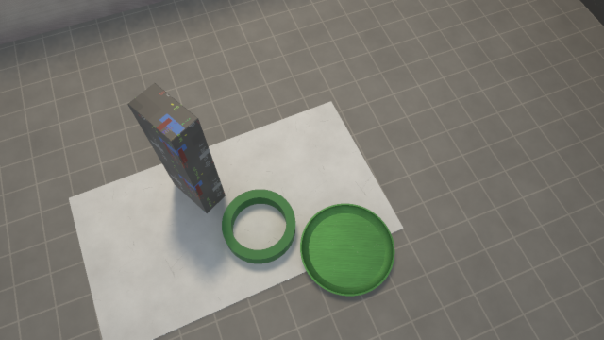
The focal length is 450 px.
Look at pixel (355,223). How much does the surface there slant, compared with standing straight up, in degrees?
90

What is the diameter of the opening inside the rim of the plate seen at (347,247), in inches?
5

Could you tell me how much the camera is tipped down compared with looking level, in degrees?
64

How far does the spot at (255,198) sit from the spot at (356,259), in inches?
6

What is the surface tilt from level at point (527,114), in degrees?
0

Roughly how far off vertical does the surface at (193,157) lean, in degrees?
0

